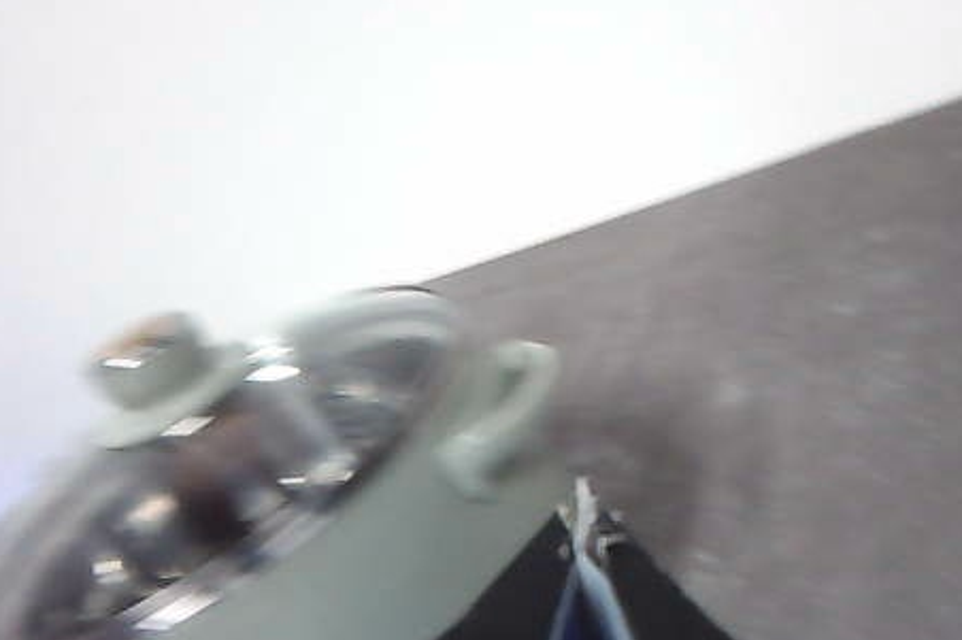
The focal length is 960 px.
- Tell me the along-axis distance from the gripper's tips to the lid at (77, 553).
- approx. 0.252 m
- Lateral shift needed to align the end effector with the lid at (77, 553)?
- left: 0.224 m
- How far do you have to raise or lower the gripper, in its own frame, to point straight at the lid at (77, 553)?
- down: 0.168 m
